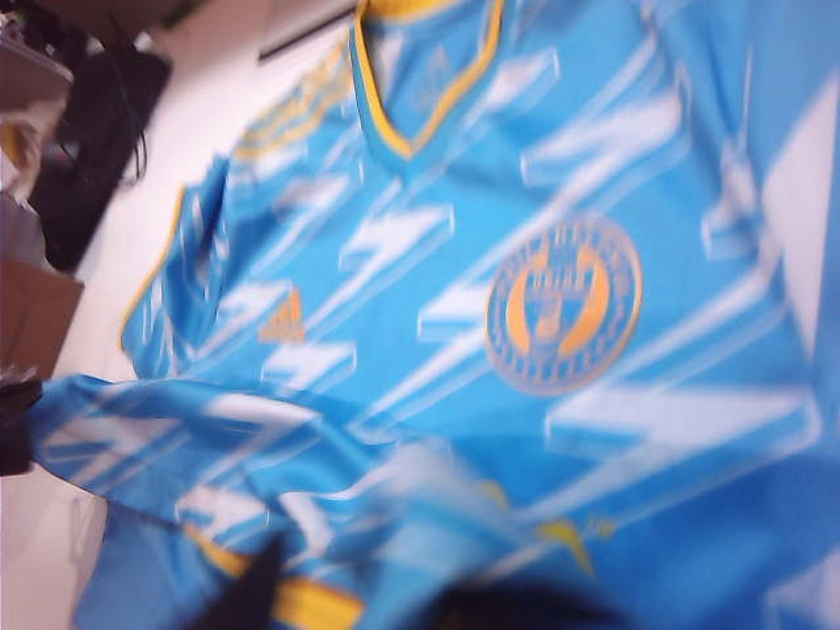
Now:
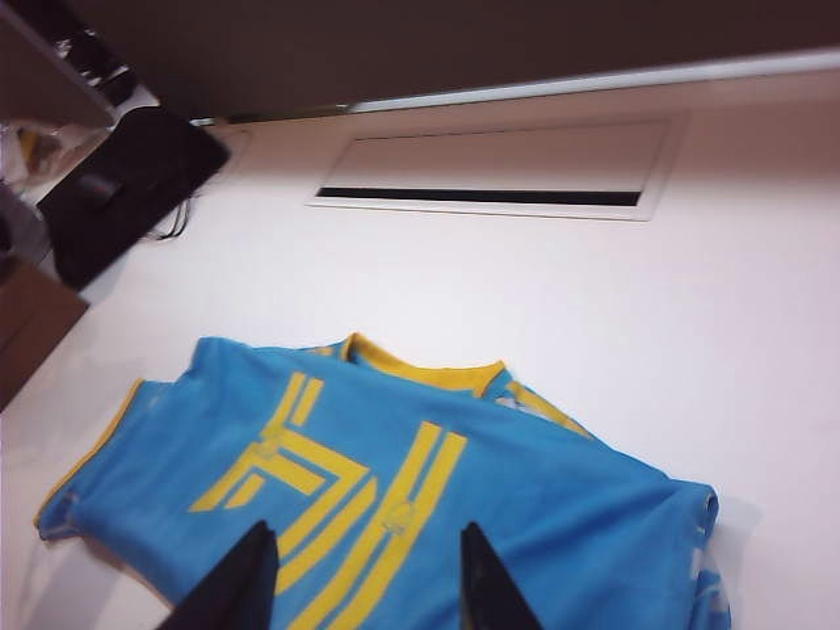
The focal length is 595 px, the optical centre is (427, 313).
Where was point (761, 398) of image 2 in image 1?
out of view
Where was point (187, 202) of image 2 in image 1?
[142, 137]
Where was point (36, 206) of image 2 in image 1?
[27, 203]
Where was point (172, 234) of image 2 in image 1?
[138, 175]
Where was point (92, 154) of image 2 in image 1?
[56, 124]
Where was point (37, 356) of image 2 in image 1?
[50, 350]
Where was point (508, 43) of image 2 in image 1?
out of view
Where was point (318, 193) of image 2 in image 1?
[259, 58]
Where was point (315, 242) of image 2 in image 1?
[267, 120]
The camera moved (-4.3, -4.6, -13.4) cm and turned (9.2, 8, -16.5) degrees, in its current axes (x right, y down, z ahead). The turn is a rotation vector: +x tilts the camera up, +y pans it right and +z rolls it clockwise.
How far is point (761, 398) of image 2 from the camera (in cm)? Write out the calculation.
Match in image 1: out of view, so can't triangulate
Estimated depth: about 33.5 cm
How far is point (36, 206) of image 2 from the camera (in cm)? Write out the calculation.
Match in image 1: (27, 203)
Lens distortion: small
With the camera's turn undone = (27, 203) rotated by (-9.2, -8, 16.5) degrees = (-49, 164)
Disparity in x = -49 - 36 = -85 px
Pixels from centre = -49 - 427 = -476 px
Depth = (focal length * move right - pixels from centre * move ahead) / disparity = (595 * (-4.3) - (-476) * (-13.4)) / (-85) = (-2558.5 - 6378.4) / (-85) = -8936.9 / (-85) = 105.1 cm
